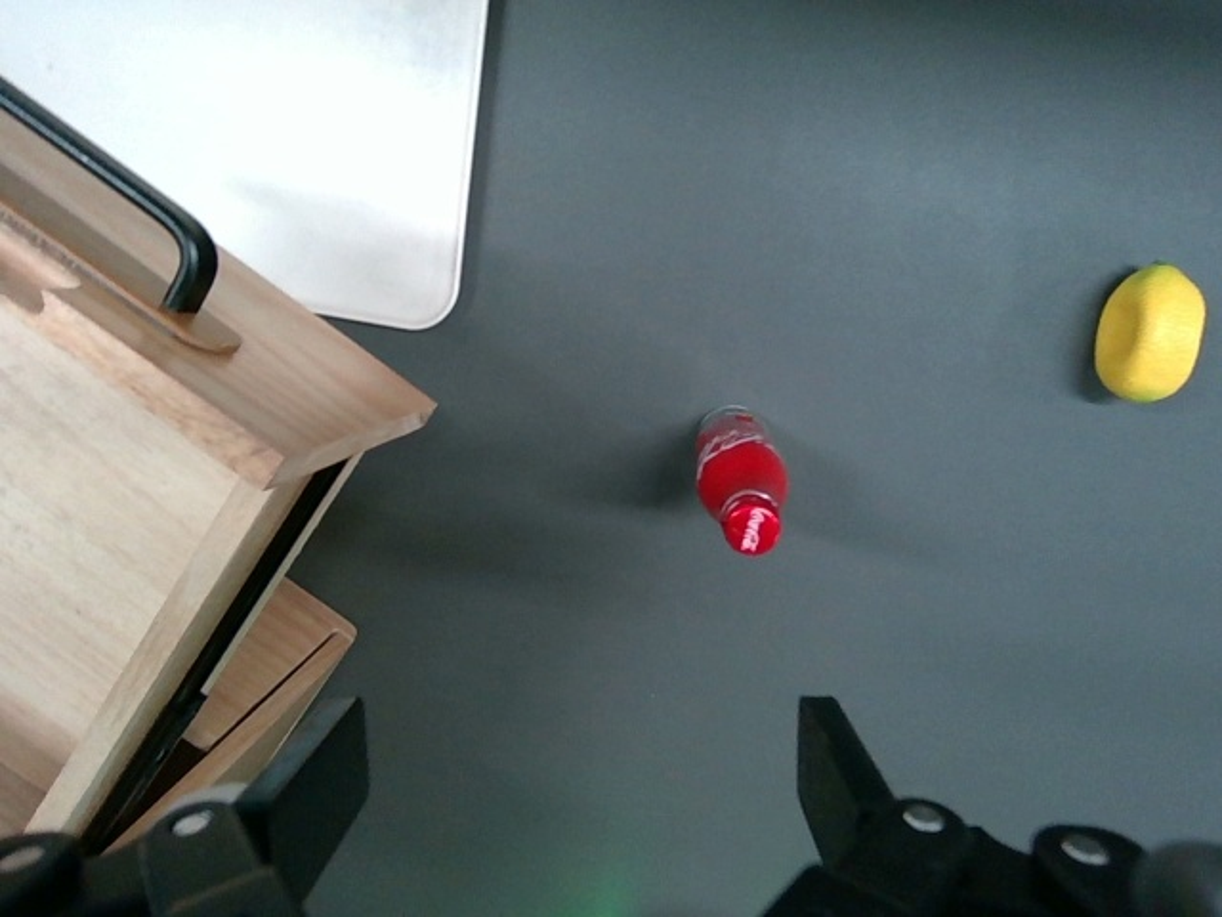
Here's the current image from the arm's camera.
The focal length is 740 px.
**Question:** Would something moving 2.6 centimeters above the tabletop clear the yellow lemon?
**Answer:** No

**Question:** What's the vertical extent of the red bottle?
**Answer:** It stands 19.2 centimeters high.

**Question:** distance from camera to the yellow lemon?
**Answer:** It's 44.5 centimeters away.

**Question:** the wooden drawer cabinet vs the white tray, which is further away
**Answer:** The more distant is the white tray.

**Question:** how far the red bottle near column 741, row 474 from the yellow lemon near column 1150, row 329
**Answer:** Best guess: 27.8 centimeters.

